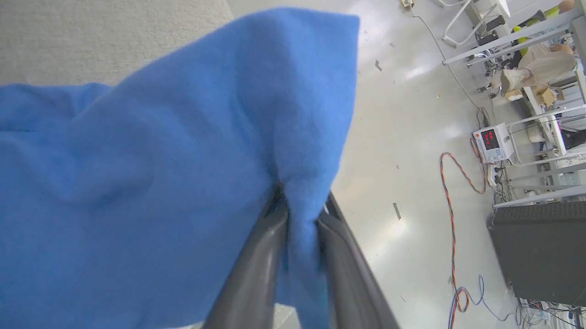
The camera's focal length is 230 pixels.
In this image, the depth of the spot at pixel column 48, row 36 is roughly one hundred forty-three millimetres.
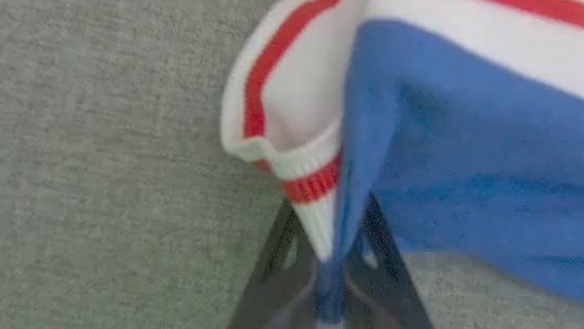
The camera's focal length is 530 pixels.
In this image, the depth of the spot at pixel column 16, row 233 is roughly one hundred seven millimetres.
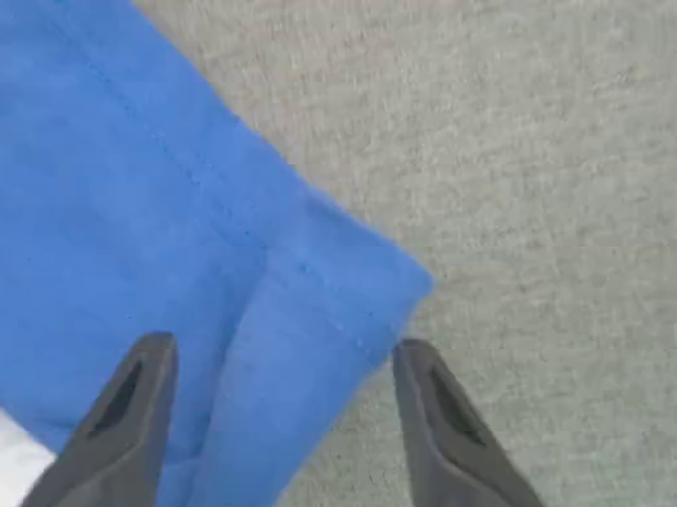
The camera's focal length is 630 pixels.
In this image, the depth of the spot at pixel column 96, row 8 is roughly one hundred forty-six millimetres.
